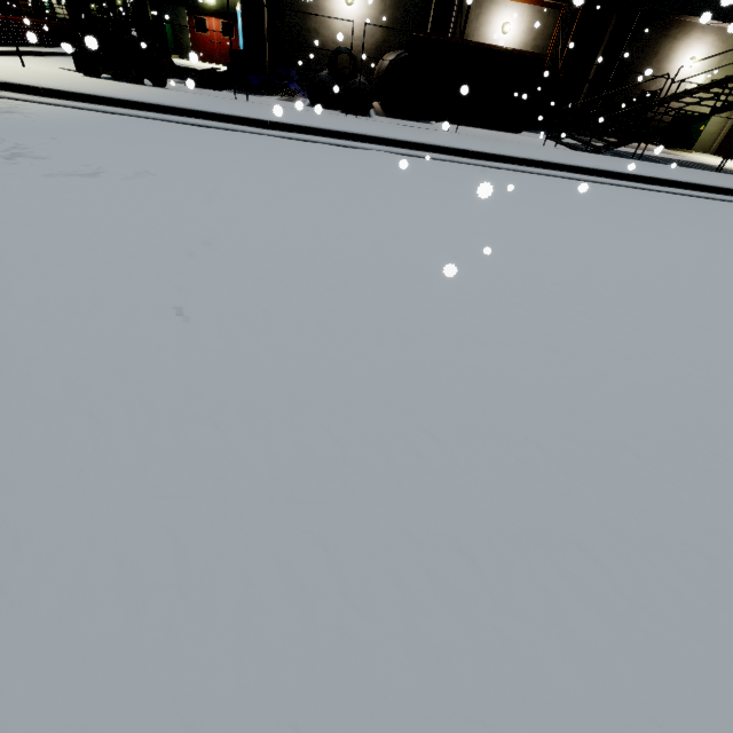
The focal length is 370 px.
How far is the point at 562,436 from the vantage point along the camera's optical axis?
7.75ft

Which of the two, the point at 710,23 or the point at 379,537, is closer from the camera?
the point at 379,537

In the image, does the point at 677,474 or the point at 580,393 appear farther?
the point at 580,393

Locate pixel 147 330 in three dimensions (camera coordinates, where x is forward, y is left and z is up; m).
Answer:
(2.63, 1.58, 0.26)

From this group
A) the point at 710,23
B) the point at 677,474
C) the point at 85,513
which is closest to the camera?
the point at 85,513

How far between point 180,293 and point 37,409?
1371 mm

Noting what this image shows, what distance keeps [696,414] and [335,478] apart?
274 centimetres

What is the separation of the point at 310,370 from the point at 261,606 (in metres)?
1.42

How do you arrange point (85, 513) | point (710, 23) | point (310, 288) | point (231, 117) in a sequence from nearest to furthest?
point (85, 513)
point (310, 288)
point (231, 117)
point (710, 23)

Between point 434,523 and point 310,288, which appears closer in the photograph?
point 434,523

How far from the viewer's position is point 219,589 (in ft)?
4.83

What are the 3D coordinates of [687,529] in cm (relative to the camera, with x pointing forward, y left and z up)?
(196, -172, -87)

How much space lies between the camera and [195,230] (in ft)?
13.2

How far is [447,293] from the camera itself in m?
3.68

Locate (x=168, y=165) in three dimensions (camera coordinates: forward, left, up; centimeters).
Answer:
(580, 312, 318)

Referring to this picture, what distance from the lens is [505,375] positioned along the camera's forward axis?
279 cm

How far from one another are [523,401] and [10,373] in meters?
3.25

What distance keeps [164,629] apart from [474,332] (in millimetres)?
2795

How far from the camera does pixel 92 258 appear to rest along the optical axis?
330cm

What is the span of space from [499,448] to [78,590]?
2.12 metres

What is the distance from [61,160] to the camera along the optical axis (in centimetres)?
529

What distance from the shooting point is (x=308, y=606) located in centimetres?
146

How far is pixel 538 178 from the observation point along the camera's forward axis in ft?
29.4
